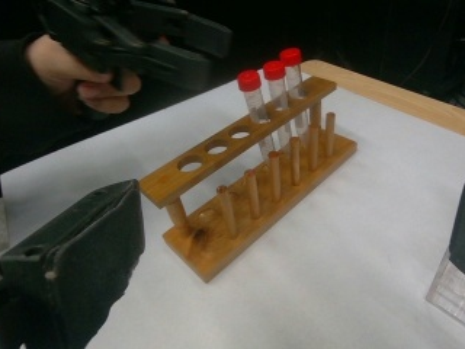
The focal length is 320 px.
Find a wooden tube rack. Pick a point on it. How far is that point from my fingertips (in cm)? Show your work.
Where the fingertips would meet: at (288, 192), depth ≈ 11.2 cm
Wooden tube rack: at (214, 233), depth ≈ 30.1 cm
Forward = object depth - fingertip depth = 30.1 - 11.2 = 18.9 cm
Right of the fingertips ≈ -5.6 cm
Down from the fingertips ≈ 5.0 cm
Total distance = √(forward² + right² + down²) = √(18.9² + (-5.6)² + 5.0²) = 20.3 cm
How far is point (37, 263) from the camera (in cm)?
5.2
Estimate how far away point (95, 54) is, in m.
0.212
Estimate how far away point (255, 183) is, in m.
0.279
